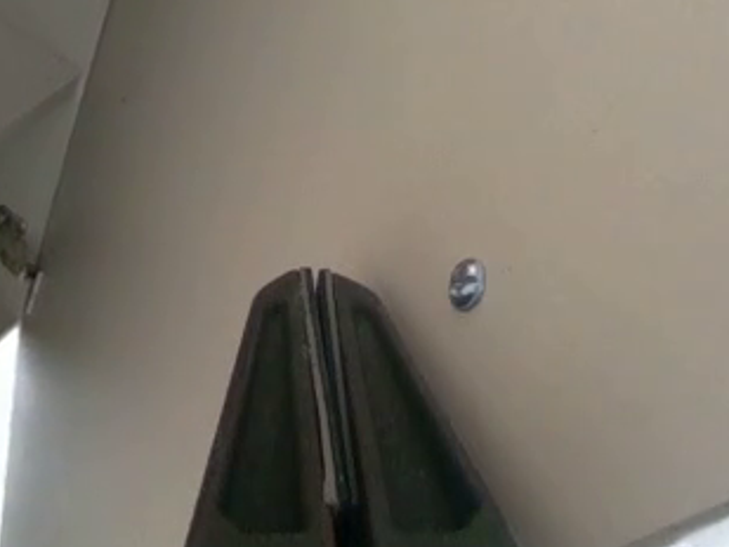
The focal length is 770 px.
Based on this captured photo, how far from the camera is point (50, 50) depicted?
448 millimetres

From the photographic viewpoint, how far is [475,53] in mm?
120

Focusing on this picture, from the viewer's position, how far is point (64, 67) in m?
0.447

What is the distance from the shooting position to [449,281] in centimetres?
11.5

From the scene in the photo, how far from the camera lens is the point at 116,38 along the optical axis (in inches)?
16.12

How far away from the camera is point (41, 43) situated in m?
0.446

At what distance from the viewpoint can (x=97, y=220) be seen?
0.368 m
